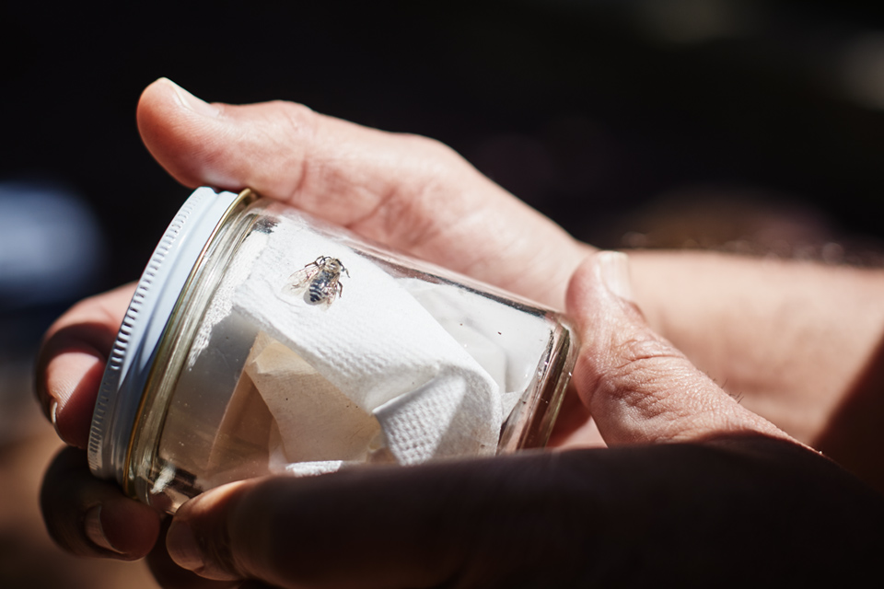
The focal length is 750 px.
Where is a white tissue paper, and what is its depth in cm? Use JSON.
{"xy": [359, 366], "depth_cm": 16.5}
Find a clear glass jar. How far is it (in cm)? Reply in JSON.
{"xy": [313, 357], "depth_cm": 16.6}
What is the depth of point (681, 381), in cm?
18.4
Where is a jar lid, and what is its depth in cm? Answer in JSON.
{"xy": [149, 325], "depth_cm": 16.9}
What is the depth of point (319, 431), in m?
0.17
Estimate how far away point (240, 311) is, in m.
0.17
